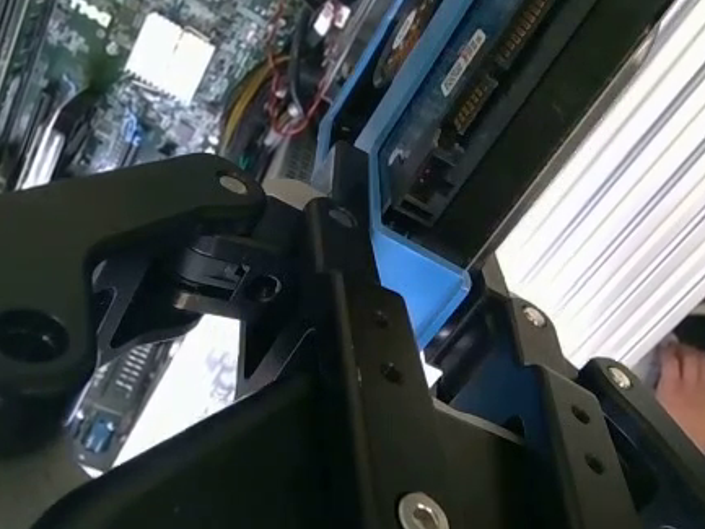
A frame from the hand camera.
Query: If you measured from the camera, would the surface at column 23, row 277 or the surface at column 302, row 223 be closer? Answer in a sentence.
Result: The surface at column 23, row 277 is closest.
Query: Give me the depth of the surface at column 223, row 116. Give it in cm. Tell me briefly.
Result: 36.6 centimetres.
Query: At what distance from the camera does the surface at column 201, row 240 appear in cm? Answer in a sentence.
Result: Its depth is about 10.0 centimetres.
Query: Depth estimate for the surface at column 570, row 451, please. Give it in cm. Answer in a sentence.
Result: I'd say 8.3 centimetres.
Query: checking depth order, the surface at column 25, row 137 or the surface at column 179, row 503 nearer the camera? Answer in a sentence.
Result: The surface at column 179, row 503 is in front.
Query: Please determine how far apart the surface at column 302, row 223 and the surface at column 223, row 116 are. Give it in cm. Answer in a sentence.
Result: It's about 27.4 centimetres.
